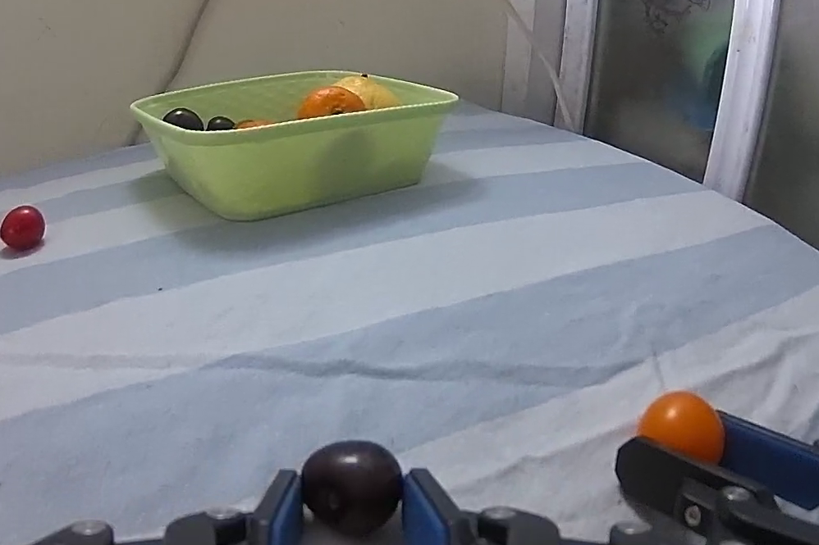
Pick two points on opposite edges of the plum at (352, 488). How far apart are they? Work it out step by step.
Actual size: about 2.4 cm
Endpoints: (352, 440), (352, 538)
Size in the image = 538 - 440 = 98 px
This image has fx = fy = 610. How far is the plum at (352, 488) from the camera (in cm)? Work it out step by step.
Depth = focal length * actual size / size in the image = 610 * 2.4 / 98 = 14.9 cm
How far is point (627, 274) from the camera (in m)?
0.271
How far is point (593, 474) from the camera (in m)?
0.175
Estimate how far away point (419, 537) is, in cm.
12.8
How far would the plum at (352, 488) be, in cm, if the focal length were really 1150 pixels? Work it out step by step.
Depth = focal length * actual size / size in the image = 1150 * 2.4 / 98 = 28.2 cm
